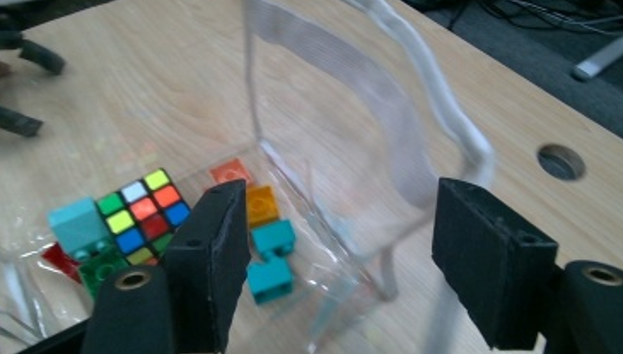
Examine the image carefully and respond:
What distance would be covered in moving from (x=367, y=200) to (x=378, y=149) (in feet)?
0.210

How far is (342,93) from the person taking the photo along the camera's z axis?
0.427 meters

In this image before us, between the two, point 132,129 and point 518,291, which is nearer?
point 518,291

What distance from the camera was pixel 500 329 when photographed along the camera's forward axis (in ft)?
0.237

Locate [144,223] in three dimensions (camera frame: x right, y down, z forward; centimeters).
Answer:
(-11.9, 3.3, 26.2)

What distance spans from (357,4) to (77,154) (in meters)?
0.314

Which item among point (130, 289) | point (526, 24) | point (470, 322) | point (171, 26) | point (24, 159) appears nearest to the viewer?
point (130, 289)

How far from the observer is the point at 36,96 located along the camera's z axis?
0.404 m

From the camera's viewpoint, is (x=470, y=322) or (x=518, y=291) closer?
(x=518, y=291)

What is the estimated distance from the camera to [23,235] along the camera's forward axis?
0.313 m

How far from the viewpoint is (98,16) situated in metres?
0.488

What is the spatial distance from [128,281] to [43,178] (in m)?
0.357

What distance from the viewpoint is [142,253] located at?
0.847ft

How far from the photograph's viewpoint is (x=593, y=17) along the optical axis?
1.705 metres

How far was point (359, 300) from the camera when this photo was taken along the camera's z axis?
0.969 feet

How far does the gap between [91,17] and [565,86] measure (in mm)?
1583

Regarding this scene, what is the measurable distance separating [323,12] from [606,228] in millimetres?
414

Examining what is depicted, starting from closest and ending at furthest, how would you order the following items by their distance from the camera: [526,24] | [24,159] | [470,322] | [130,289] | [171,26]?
[130,289]
[470,322]
[24,159]
[171,26]
[526,24]

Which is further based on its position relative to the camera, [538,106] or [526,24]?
[526,24]

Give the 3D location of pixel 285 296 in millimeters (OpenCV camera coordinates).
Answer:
(-20, 95, 294)

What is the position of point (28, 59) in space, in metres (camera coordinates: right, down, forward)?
(-0.309, -0.128, 0.400)

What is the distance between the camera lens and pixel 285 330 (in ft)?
0.916

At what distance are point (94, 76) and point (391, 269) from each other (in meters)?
0.390
